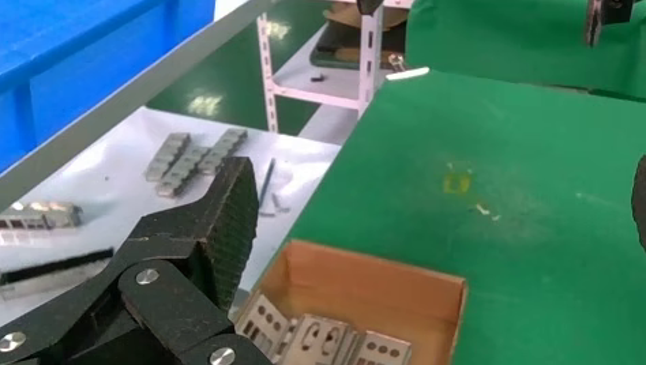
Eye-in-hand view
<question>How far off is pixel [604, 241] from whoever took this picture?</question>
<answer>63.6 cm</answer>
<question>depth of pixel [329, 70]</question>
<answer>188.8 cm</answer>
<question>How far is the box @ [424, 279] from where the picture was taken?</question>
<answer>55.2 cm</answer>
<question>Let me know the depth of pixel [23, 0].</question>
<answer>44.0 cm</answer>
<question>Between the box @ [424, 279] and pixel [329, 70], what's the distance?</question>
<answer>141.2 cm</answer>
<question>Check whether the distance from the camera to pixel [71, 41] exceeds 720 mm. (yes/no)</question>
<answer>no</answer>
